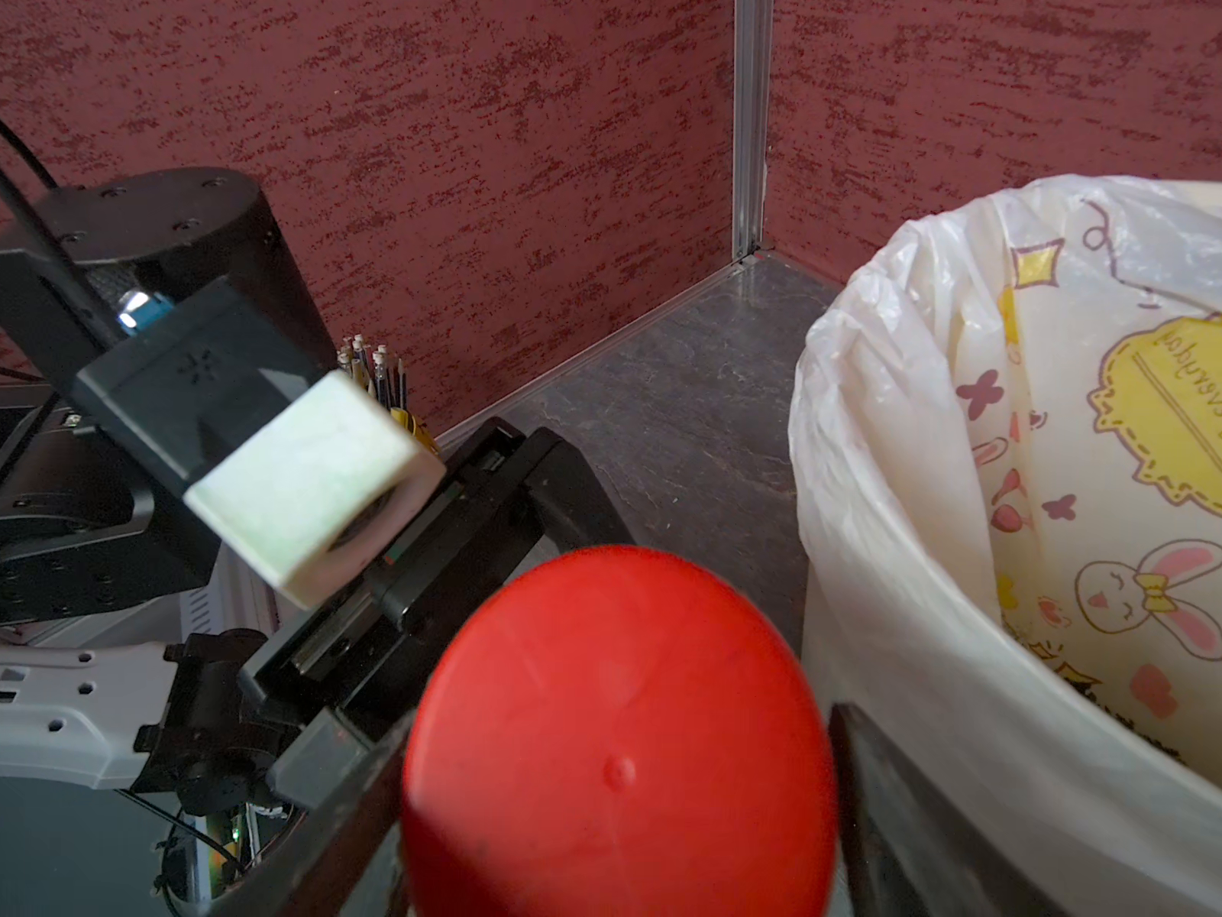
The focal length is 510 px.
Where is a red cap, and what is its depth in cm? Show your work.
Pixel: (618, 778)
Opposite edges: (412, 732), (823, 732)
Span in the image = 823 - 412 = 411 px
Real span ≈ 5.7 cm
Distance from the camera = focal length * real span / span in the image = 510 * 5.7 / 411 = 7.1 cm
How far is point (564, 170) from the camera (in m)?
0.602
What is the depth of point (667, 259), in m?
0.766
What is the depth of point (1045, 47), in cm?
42.5
